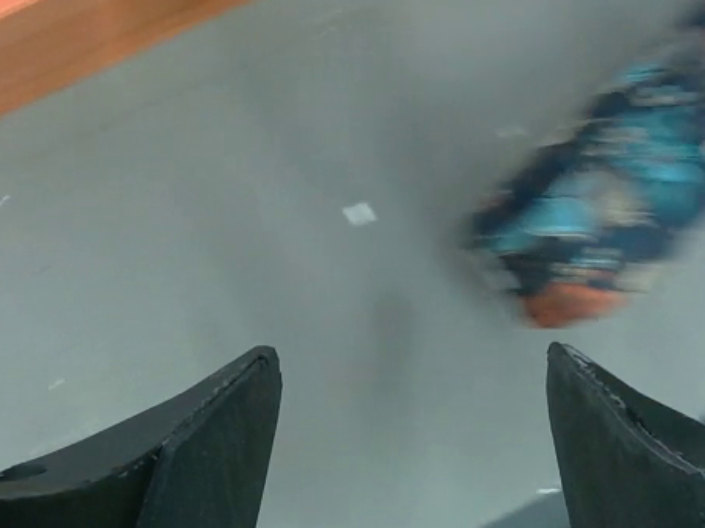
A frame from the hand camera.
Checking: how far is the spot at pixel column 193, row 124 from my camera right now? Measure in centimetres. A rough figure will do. 22 cm.
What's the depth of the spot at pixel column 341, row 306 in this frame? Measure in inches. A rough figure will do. 8 in.
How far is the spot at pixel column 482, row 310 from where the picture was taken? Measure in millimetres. 214 mm.
